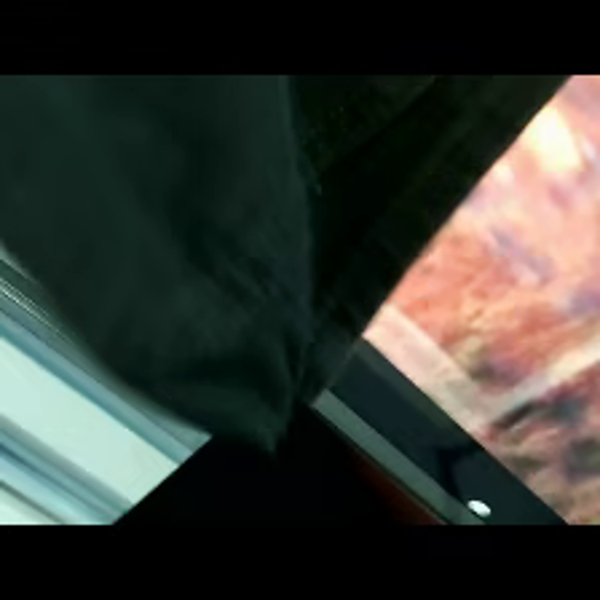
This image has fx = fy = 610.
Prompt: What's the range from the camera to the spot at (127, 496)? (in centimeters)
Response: 33.1 centimeters

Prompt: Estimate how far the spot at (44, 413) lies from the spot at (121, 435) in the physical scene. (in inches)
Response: 1.6 inches

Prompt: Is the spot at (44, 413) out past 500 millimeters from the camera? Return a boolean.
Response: false

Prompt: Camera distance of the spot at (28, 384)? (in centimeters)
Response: 29.6 centimeters

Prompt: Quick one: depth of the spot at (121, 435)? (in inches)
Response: 12.1 inches

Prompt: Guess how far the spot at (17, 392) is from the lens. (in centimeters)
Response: 30.0 centimeters

